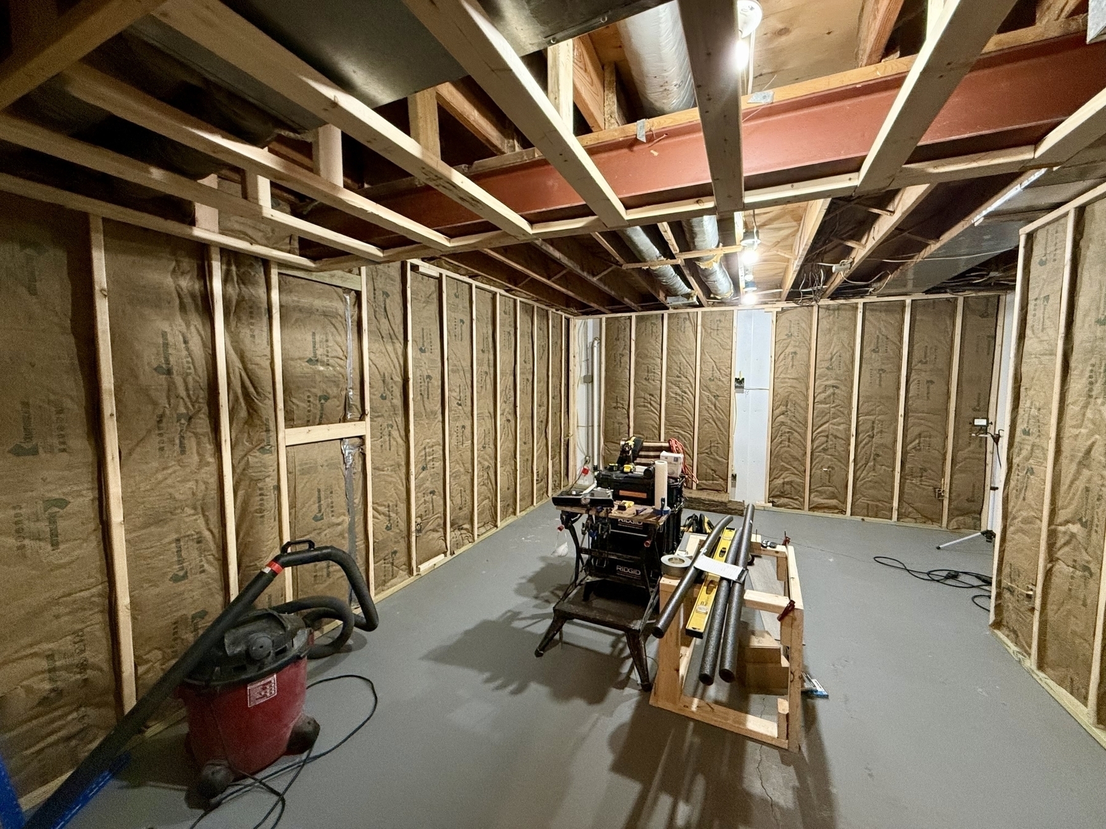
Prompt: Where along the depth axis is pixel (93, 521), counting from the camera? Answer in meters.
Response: About 1.8m

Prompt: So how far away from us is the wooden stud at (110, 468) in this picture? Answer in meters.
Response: About 1.8m

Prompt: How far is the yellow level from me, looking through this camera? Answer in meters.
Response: About 2.2m

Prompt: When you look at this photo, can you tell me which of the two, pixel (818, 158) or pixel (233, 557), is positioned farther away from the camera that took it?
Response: Pixel (233, 557)

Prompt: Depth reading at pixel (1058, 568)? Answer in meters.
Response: About 2.2m

